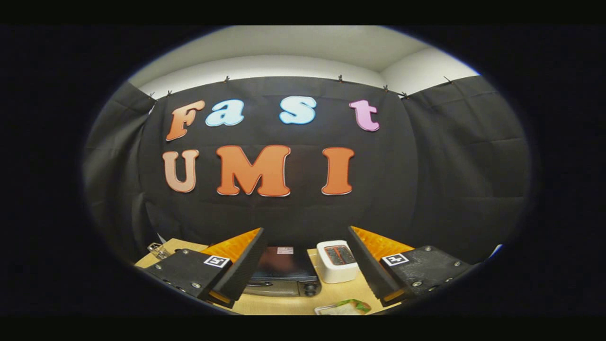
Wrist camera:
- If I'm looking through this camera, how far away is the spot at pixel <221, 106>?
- 774 mm.
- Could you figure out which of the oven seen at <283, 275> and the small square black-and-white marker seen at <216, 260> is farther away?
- Looks like the oven.
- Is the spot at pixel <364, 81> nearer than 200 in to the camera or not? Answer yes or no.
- Yes.
